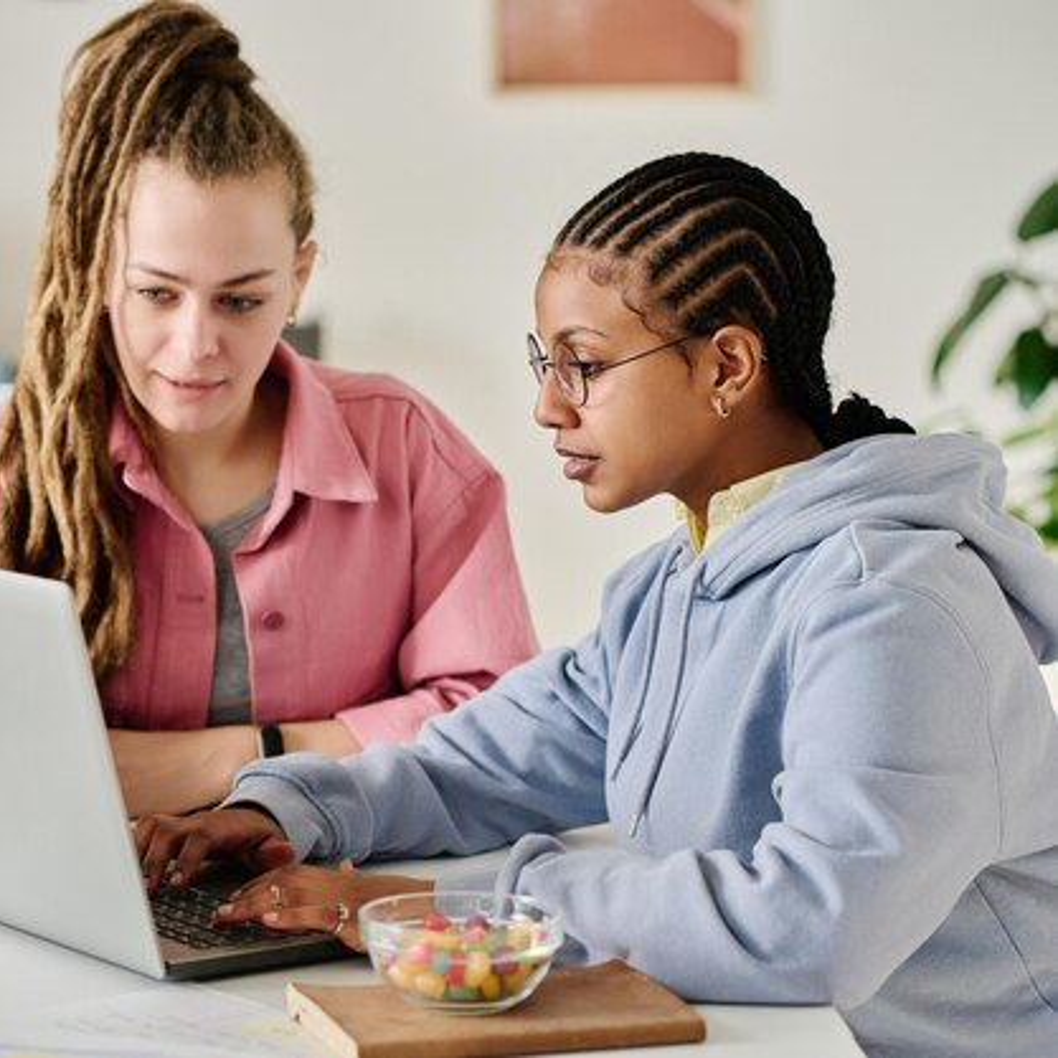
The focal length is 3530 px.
Question: Report the point-to-point distance between the glass bowl of candy at 460,947 and the eyeglasses at 579,369. Tell me briefly.
Answer: It's about 0.51 metres.

Question: How long do you think the eyeglasses at 579,369 is? Tell me briefly.
Answer: Maybe 0.13 metres.

Question: Figure out the length of the glass bowl of candy at 460,947. Tell me briefly.
Answer: Looks like 0.13 metres.

